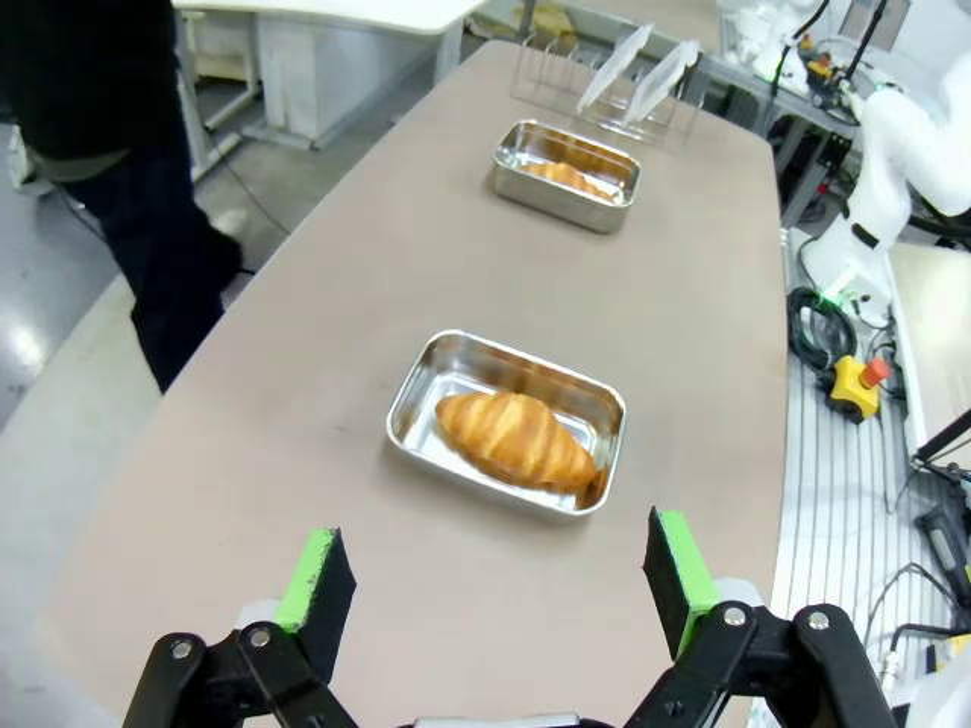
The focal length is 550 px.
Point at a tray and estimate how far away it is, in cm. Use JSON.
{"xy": [460, 363], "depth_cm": 50.4}
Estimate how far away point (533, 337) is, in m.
0.56
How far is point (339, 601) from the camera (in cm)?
12.5
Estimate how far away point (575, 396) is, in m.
0.49
